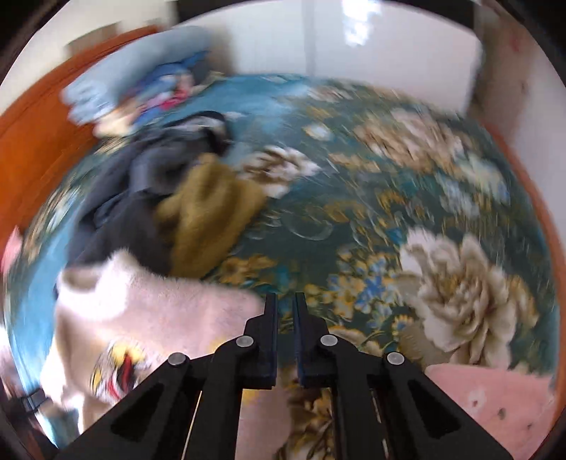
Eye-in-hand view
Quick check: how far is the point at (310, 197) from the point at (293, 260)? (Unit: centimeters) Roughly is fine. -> 12
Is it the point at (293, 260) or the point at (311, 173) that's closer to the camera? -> point at (293, 260)
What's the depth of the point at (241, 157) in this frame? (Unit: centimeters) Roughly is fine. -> 44
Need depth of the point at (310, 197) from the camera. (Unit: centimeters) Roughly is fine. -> 35
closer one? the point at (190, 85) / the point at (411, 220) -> point at (411, 220)
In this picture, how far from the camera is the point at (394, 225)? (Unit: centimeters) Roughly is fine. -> 30
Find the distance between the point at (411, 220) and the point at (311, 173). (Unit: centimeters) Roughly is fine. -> 20
